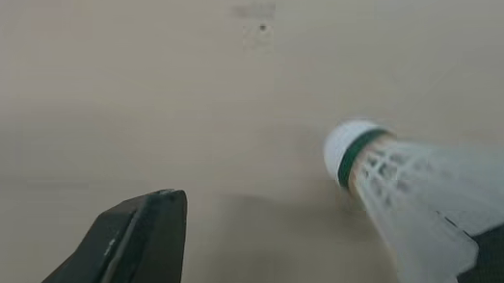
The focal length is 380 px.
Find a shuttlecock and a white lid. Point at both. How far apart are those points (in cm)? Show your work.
Shuttlecock: pixel (429, 197), depth ≈ 8.7 cm
White lid: pixel (347, 131), depth ≈ 12.8 cm
Offset in the image plane ≈ 2.2 cm
Depth offset = 12.8 − 8.7 = 4.1 cm
Distance = √(offset in the image plane² + depth offset²) = √(2.2² + 4.1²) = 4.7 cm
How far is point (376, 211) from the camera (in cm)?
10.4
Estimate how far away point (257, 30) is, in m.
0.225
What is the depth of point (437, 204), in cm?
8.4
